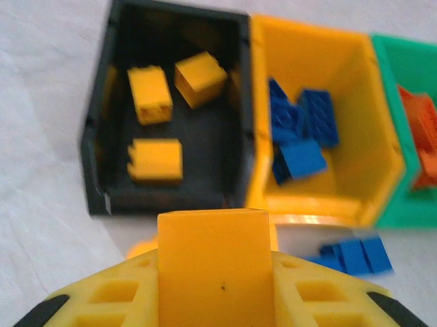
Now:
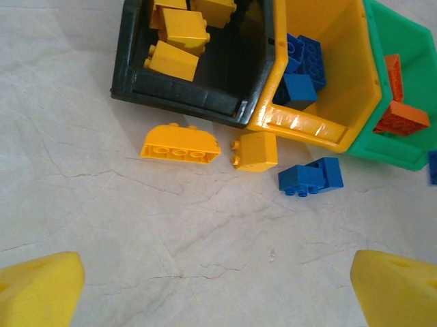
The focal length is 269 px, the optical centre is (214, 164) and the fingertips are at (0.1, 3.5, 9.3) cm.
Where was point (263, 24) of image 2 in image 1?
[241, 114]
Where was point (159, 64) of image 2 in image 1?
[141, 169]
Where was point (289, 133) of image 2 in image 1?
[292, 220]
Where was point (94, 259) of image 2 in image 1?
out of view
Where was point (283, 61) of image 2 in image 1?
[265, 155]
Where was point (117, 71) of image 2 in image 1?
[89, 194]
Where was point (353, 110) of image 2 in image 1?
[372, 181]
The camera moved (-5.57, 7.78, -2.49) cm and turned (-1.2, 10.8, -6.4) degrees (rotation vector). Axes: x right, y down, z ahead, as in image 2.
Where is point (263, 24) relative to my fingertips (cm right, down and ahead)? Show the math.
Match in image 1: (241, 114)
Lens distortion: small
Corrected for the turn = (241, 114) rotated by (1.2, -10.8, 6.4) degrees = (196, 109)
Parallax in y = 109 - 24 = 85 px
Pixels from centre = 109 - 164 = -55 px
Depth = (focal length * move down - pixels from centre * move ahead) / parallax = (269 * 7.78 - (-55) * (-2.49)) / 85 = (2092.82 - 136.95) / 85 = 1955.87 / 85 = 23.0 cm
Right of the camera = (x - centre x) * depth / focal length = (263 - 214) * 23.0 / 269 = 4.2 cm
Down from the camera = (y - centre y) * depth / focal length = (24 - 164) * 23.0 / 269 = -12.0 cm
Offset = (right, down, depth) - fingertips = (4.2, -12.0, 23.0) - (0.1, 3.5, 9.3) = (4.1, -15.5, 13.7) cm
Between the fingers? no
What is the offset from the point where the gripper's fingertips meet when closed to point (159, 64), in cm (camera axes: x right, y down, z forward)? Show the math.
Match in image 1: (141, 169)
Lens distortion: small
Corrected for the turn = (141, 169) rotated by (1.2, -10.8, 6.4) degrees = (83, 152)
Parallax in y = 152 - 64 = 88 px
Pixels from centre = 152 - 164 = -12 px
Depth = (focal length * move down - pixels from centre * move ahead) / parallax = (269 * 7.78 - (-12) * (-2.49)) / 88 = (2092.82 - 29.88) / 88 = 2062.94 / 88 = 23.4 cm
Right of the camera = (x - centre x) * depth / focal length = (159 - 214) * 23.4 / 269 = -4.8 cm
Down from the camera = (y - centre y) * depth / focal length = (64 - 164) * 23.4 / 269 = -8.7 cm
Offset = (right, down, depth) - fingertips = (-4.8, -8.7, 23.4) - (0.1, 3.5, 9.3) = (-4.9, -12.2, 14.1) cm
Between the fingers? no
